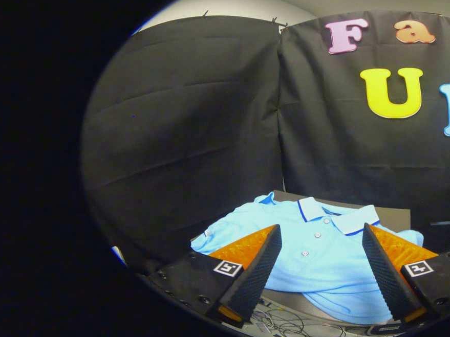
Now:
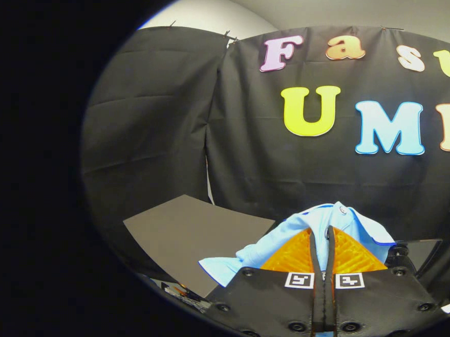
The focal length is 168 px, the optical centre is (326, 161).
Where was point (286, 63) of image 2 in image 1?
[357, 45]
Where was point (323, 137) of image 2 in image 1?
[411, 119]
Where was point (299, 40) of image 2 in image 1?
[364, 23]
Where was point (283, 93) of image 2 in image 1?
[362, 74]
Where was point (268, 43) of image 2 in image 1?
[329, 26]
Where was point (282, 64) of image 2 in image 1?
[353, 46]
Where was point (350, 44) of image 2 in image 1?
[417, 28]
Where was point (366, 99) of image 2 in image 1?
[448, 82]
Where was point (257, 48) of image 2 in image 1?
[318, 32]
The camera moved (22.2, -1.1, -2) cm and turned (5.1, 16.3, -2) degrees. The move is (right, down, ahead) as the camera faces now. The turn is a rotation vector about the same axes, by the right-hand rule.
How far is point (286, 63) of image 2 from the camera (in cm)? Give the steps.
Same point in image 1: (357, 45)
Lens distortion: too large to triangulate
Depth ~ 81.4 cm
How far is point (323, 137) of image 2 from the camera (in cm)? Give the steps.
Same point in image 1: (411, 119)
Lens distortion: too large to triangulate
Depth ~ 84.8 cm
